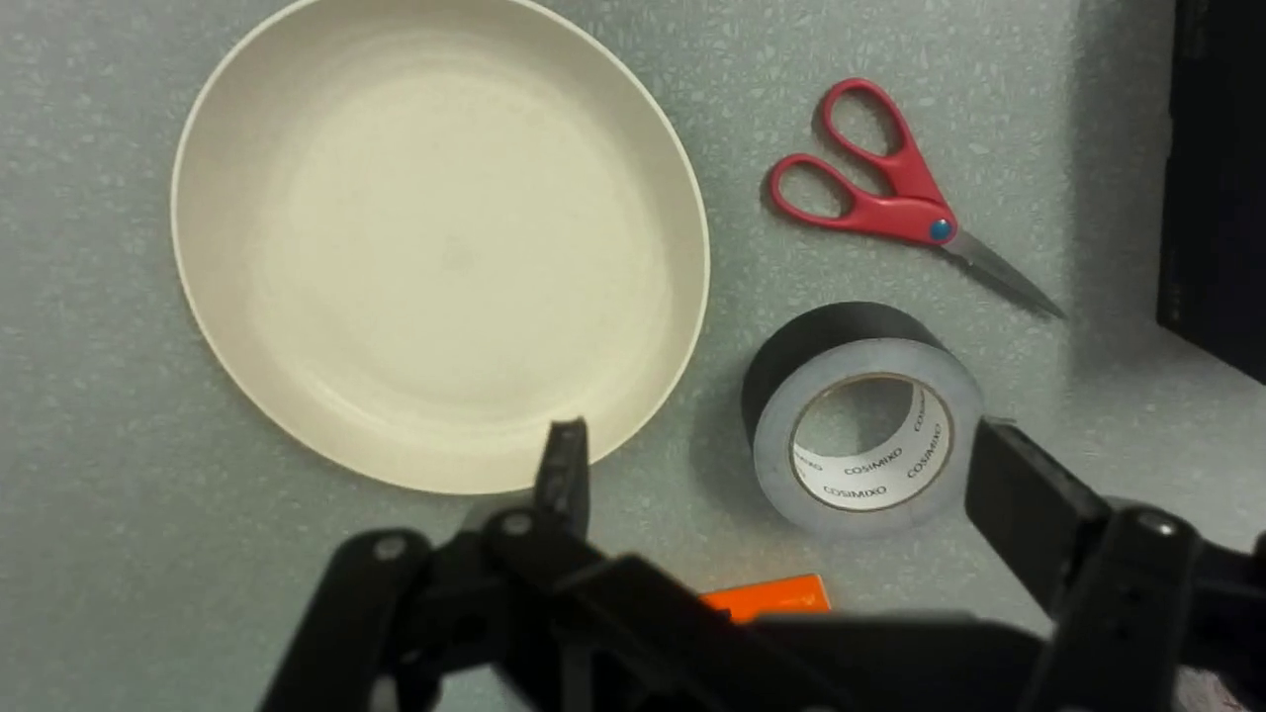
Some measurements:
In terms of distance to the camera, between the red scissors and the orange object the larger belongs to the orange object.
